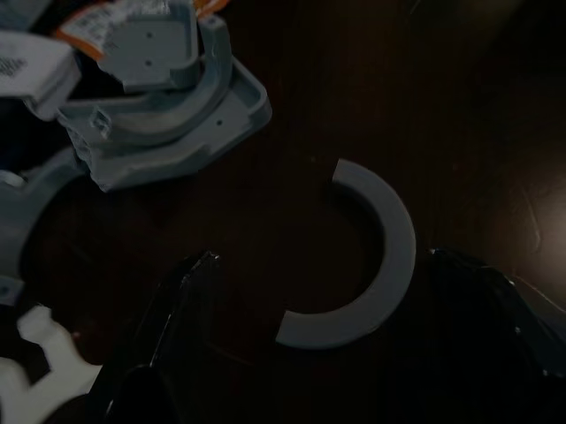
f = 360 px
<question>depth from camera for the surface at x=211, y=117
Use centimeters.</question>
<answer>15.8</answer>
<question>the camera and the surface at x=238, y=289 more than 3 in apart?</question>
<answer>yes</answer>
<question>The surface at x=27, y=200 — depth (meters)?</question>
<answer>0.153</answer>
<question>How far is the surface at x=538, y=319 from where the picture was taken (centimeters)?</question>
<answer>6.8</answer>
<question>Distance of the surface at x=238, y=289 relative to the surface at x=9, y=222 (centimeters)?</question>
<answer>10.3</answer>
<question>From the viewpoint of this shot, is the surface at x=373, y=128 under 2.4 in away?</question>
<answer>no</answer>
